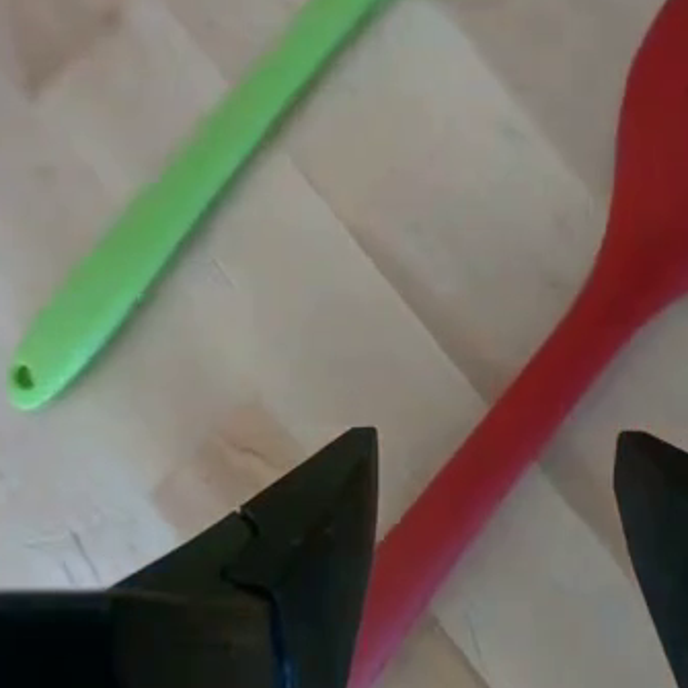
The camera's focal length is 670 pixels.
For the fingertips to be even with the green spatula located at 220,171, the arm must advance 6.2cm.
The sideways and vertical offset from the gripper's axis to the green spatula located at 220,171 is 6.1cm left and 4.0cm up.
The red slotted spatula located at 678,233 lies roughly 6.0cm from the fingertips.
